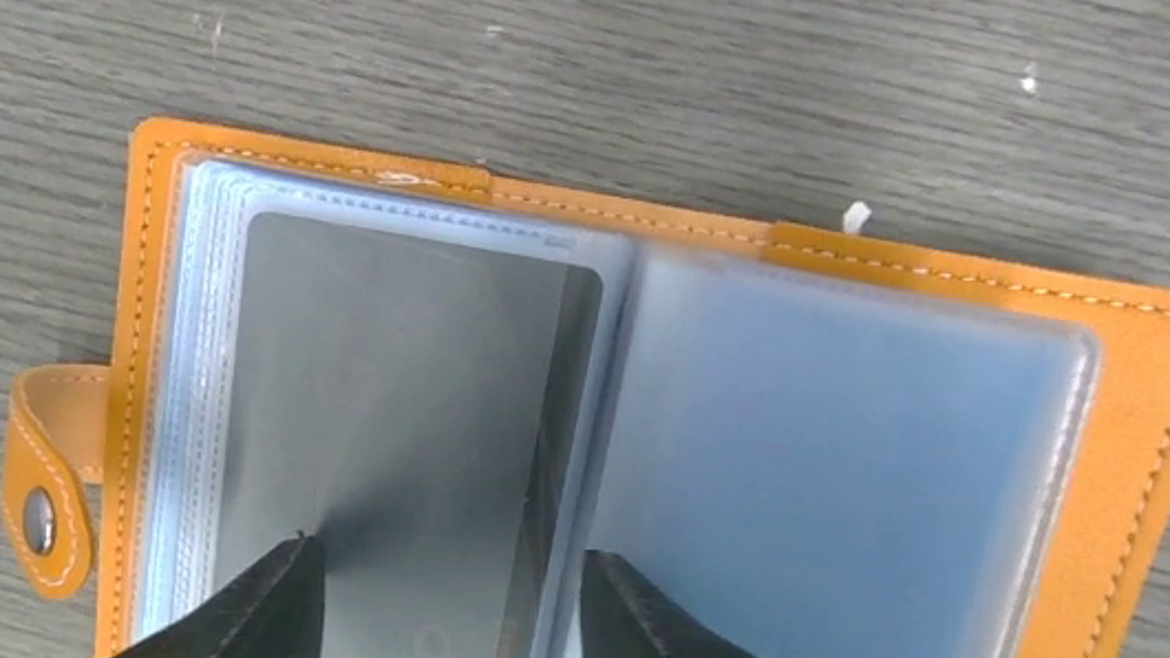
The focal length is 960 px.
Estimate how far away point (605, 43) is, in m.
0.142
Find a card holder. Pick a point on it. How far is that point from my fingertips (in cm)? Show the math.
Where the fingertips would meet: at (442, 573), depth ≈ 14.9 cm
Card holder: at (961, 411), depth ≈ 13.8 cm
Forward = object depth − fingertip depth = 13.8 − 14.9 = -1.1 cm
Right of the fingertips ≈ 7.5 cm
Down from the fingertips ≈ -2.5 cm
Straight-line distance = √(forward² + right² + down²) = √((-1.1)² + 7.5² + (-2.5)²) = 8.0 cm
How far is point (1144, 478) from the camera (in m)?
0.143
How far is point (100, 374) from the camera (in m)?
0.160
